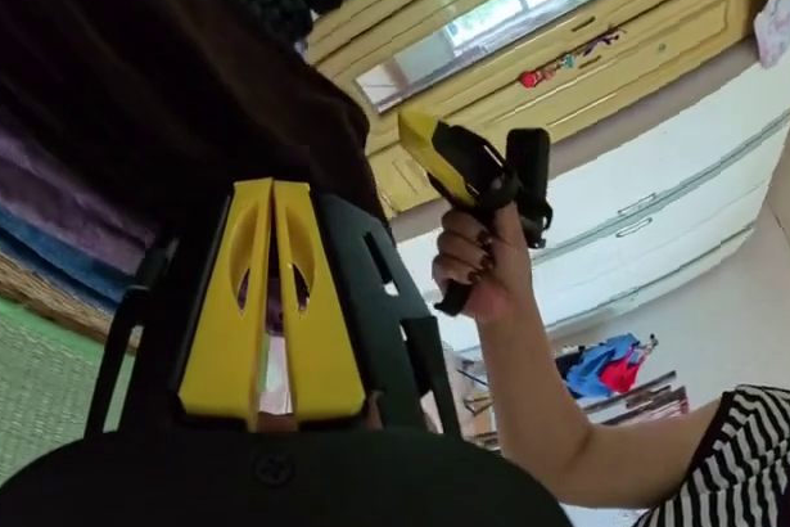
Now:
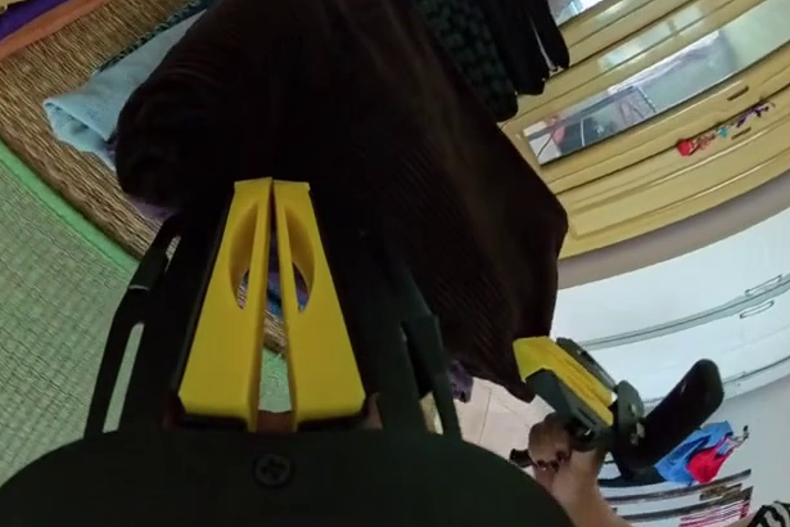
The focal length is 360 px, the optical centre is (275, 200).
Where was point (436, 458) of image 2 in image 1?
on the gripper
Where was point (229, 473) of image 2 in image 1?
on the gripper
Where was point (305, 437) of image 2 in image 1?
on the gripper
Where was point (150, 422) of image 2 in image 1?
on the gripper
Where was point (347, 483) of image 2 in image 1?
on the gripper
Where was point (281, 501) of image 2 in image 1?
on the gripper
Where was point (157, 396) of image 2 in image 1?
on the gripper
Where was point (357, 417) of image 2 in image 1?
on the gripper
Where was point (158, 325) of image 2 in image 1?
on the gripper
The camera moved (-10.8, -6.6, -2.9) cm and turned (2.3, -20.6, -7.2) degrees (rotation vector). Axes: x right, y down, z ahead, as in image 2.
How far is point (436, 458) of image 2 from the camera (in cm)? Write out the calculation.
Same point in image 1: it moves with the camera, so can't triangulate
Estimated depth ≈ 4.6 cm
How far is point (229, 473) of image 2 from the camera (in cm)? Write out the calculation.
Same point in image 1: it moves with the camera, so can't triangulate
Estimated depth ≈ 4.6 cm
